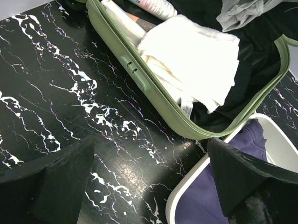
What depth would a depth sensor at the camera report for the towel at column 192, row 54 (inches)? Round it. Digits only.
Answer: 17
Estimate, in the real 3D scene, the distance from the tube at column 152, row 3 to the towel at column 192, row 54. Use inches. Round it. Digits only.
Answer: 6
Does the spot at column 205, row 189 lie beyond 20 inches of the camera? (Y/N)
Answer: N
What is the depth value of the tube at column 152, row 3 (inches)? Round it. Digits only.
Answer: 18
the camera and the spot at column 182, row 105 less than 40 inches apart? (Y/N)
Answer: Y
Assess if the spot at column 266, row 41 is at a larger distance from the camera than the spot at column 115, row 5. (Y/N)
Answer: Y
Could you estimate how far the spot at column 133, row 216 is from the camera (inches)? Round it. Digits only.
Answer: 15
